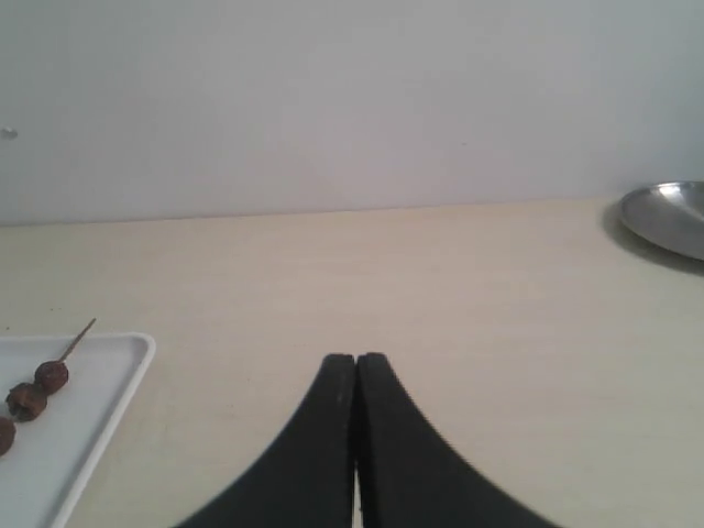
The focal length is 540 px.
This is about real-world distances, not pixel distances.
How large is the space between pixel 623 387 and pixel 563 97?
348mm

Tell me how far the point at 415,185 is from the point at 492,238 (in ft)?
0.41

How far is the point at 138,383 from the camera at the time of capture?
0.43 metres

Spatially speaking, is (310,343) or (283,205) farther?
(283,205)

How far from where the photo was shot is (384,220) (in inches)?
26.06

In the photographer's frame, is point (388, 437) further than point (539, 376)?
No

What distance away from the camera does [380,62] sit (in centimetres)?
60.3

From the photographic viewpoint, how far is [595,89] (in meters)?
0.61

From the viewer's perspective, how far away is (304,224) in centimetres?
66.8

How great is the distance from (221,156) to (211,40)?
0.14m

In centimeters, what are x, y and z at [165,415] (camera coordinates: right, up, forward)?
(-13.6, -12.7, 40.1)

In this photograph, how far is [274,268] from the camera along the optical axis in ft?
1.89

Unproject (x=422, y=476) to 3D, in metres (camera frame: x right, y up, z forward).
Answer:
(0.010, -0.031, 0.072)

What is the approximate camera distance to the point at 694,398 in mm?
381

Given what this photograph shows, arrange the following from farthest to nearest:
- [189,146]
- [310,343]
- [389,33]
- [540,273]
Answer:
[189,146] → [389,33] → [540,273] → [310,343]

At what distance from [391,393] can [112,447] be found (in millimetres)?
349

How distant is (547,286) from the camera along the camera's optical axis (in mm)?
512

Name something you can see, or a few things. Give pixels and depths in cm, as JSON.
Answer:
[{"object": "dates", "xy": [33, 389], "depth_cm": 40.8}, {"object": "tray", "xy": [100, 402], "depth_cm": 41.7}, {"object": "metal bowl", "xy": [666, 218], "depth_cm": 61.0}]
